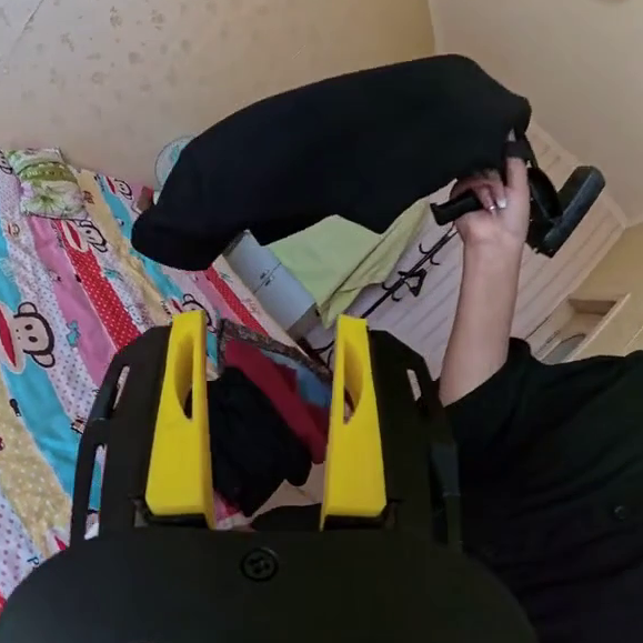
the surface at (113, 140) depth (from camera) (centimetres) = 123
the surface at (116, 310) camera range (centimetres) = 88
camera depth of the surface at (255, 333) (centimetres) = 140
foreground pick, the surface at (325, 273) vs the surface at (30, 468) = surface at (30, 468)
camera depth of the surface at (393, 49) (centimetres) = 193
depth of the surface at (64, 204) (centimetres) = 92
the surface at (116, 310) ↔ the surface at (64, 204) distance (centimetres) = 56
